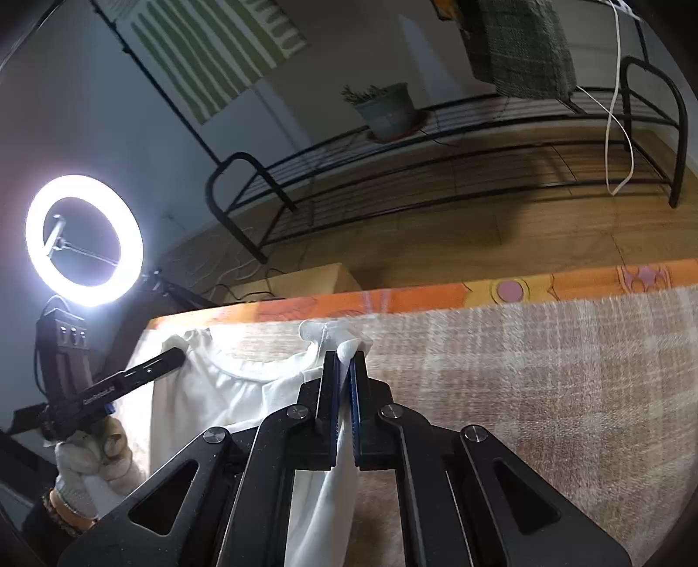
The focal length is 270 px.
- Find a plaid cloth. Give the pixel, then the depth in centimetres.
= [545, 371], 9.7 cm
